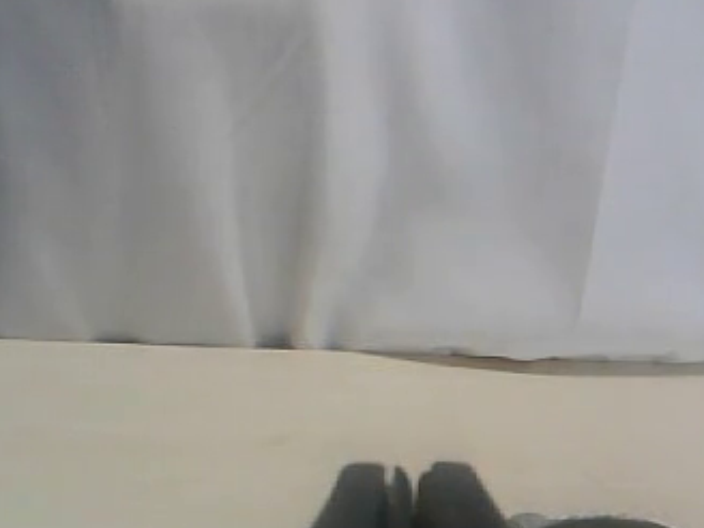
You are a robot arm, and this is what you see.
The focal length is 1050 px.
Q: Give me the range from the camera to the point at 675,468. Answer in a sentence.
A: The distance from the camera to the point at 675,468 is 0.584 meters.
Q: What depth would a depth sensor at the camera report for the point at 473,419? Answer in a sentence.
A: The photo places the point at 473,419 at a depth of 0.626 meters.
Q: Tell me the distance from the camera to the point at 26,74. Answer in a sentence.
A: The camera's distance to the point at 26,74 comes out to 0.638 meters.
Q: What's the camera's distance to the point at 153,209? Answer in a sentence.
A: The estimated depth of the point at 153,209 from the camera is 0.664 meters.
